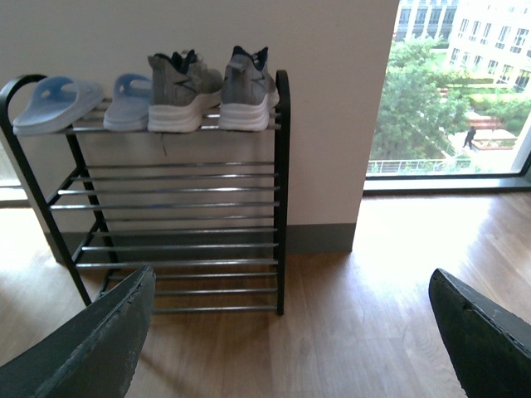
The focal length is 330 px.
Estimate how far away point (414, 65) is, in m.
1.19
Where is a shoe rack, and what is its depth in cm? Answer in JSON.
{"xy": [226, 265], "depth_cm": 102.7}
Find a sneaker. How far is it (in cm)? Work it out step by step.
Pixel: (250, 94)
Edge pixels: (247, 130), (252, 54)
Size in pixels = √((252 - 247)² + (130 - 54)²) = 76 px
True size ≈ 12.5 cm
Distance = focal length · true size / size in pixels = 330 · 12.5 / 76 = 54.3 cm
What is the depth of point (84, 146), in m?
0.80
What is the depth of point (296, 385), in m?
0.73
